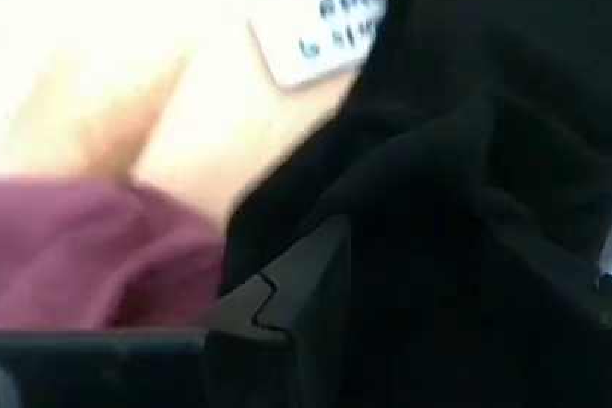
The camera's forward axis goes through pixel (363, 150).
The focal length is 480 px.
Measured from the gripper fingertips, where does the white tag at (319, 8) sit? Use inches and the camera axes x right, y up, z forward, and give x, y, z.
(-1.0, 2.5, 1.6)

